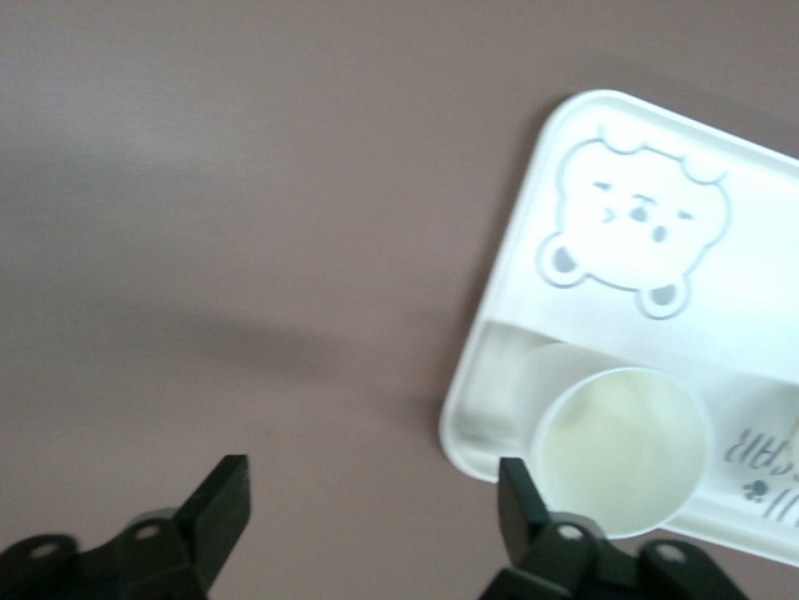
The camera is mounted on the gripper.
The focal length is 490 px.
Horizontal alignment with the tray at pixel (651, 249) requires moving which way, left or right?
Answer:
Right, no doubt.
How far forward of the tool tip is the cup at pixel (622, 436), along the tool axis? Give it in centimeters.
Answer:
Estimated 11.8 cm.
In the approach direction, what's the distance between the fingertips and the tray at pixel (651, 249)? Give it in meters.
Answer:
Estimated 0.113 m.
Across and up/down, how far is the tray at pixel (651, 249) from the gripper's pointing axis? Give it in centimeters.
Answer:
It's 14.9 cm right and 8.4 cm up in the gripper's frame.
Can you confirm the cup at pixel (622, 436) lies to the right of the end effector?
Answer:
yes
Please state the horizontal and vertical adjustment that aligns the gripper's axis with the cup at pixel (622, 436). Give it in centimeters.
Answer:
The alignment correction needed for the cup at pixel (622, 436) in the tool frame is 13.9 cm right and 2.6 cm down.
